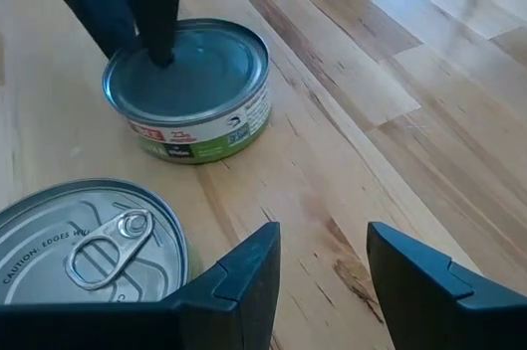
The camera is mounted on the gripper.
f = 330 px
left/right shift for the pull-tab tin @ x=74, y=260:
Left by 9.1 cm.
